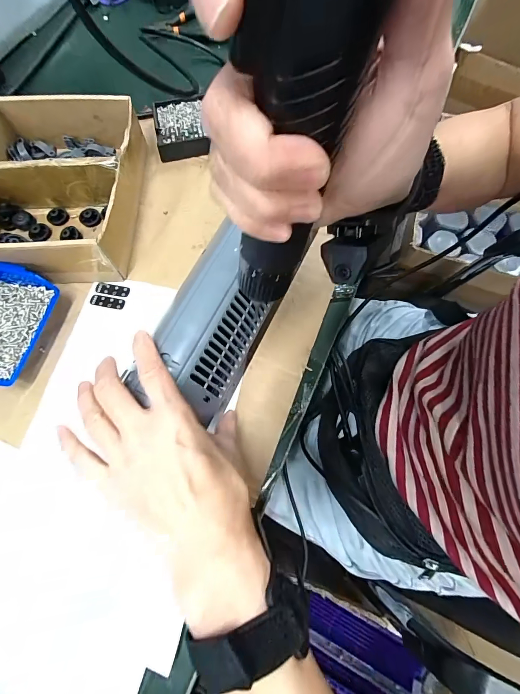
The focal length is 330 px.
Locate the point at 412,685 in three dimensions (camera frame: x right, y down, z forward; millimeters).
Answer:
(225, 503, 564)

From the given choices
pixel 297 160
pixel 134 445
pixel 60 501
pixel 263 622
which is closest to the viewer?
pixel 297 160

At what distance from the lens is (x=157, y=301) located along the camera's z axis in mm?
347

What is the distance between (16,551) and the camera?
0.284m

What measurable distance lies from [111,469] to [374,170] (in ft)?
0.696

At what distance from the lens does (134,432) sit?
0.679ft

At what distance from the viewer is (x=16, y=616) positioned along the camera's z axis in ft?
0.874

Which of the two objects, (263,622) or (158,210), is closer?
(263,622)

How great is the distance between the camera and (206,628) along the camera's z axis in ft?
0.583

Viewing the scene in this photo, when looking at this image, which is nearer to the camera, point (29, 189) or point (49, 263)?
point (49, 263)

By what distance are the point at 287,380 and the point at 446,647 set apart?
0.292 metres

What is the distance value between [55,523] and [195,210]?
13.32 inches

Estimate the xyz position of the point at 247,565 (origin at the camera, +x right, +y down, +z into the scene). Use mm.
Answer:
(-8, 113, 187)

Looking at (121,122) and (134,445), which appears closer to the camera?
(134,445)

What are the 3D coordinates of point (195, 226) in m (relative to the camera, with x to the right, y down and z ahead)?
(-0.077, -0.143, 0.376)

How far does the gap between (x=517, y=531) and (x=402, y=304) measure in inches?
15.59

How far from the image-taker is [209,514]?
195 mm

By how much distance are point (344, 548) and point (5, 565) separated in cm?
36.8

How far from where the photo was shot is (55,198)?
36.0 centimetres

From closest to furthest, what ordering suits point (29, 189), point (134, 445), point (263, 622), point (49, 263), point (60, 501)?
point (263, 622), point (134, 445), point (60, 501), point (49, 263), point (29, 189)

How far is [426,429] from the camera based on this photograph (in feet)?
1.130

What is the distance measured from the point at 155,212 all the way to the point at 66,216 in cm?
10.4

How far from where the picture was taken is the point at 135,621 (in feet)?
0.868
